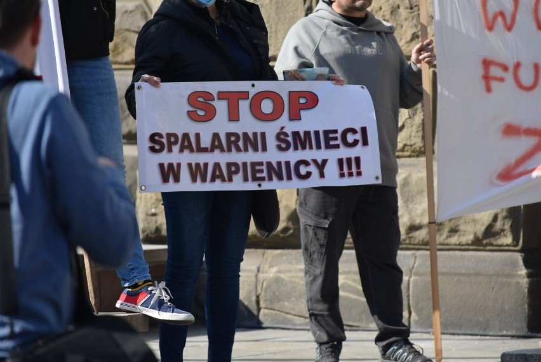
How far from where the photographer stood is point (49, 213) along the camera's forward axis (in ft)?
11.5

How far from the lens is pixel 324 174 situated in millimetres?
8062

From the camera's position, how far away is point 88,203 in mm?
3500

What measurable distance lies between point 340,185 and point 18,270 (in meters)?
4.74

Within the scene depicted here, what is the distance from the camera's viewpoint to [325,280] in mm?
8891

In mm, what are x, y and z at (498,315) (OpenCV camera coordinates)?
(1314, 775, 10602)

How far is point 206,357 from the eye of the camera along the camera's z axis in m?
9.66

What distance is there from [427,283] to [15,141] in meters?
7.54

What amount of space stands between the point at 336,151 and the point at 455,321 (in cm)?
292

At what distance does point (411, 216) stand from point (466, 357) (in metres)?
1.86

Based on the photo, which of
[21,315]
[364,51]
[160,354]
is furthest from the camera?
[364,51]

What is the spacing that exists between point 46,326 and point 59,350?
75 millimetres

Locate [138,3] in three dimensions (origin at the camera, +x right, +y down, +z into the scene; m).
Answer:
(-0.89, -1.20, 12.38)

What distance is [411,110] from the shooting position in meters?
11.1

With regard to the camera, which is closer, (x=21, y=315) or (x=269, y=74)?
(x=21, y=315)

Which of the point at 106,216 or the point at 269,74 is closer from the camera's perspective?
the point at 106,216

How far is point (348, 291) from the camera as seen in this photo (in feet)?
36.7

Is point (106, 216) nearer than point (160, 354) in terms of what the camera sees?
Yes

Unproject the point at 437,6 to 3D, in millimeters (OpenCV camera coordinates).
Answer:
(759, -797, 8367)

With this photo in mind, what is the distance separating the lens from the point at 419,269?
10.9 metres

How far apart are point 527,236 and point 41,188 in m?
7.59

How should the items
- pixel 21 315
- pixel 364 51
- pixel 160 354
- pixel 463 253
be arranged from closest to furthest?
pixel 21 315
pixel 160 354
pixel 364 51
pixel 463 253

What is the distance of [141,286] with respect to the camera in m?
7.54
